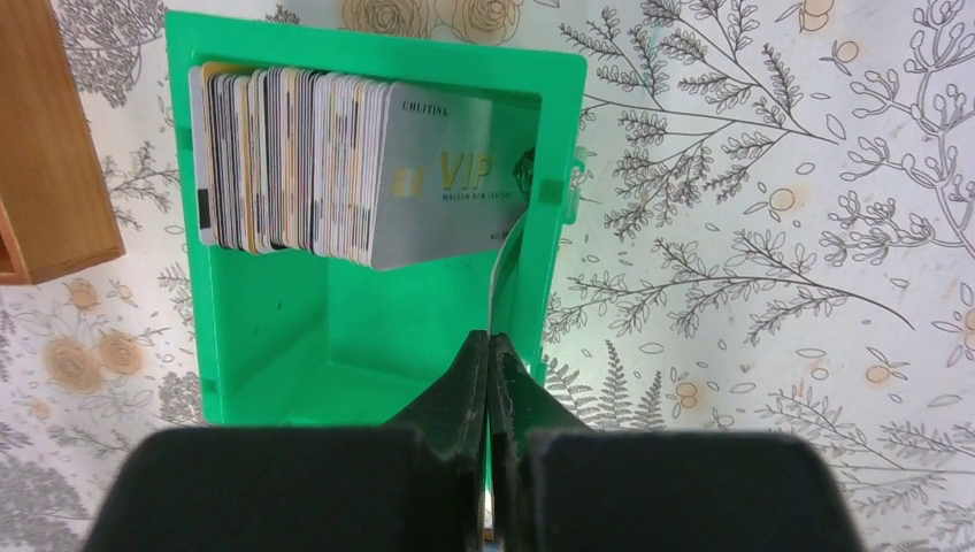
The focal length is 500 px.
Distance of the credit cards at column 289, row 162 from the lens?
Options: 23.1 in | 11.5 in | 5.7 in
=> 5.7 in
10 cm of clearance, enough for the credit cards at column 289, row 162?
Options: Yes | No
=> Yes
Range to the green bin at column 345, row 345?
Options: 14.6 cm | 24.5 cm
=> 24.5 cm
